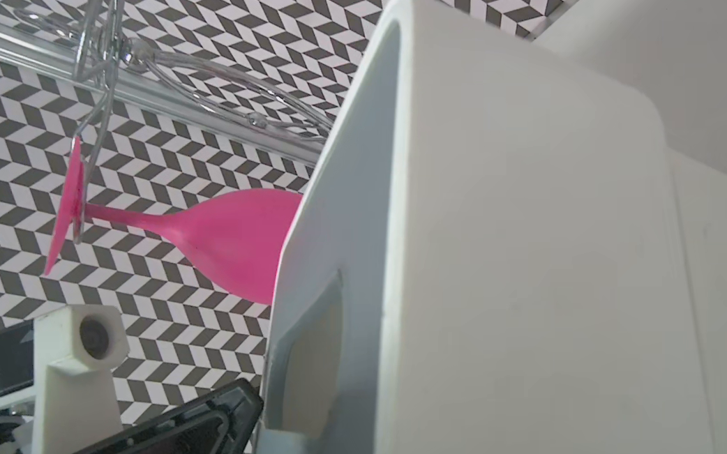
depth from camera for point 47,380 21.3 cm
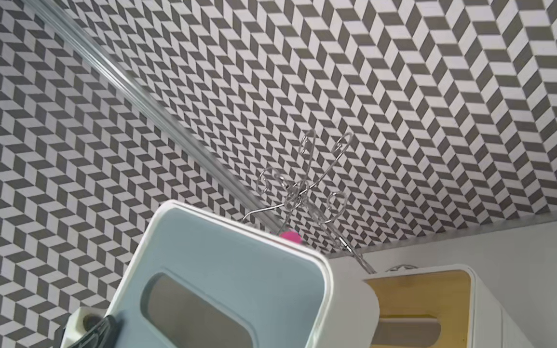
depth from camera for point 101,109 77.3 cm
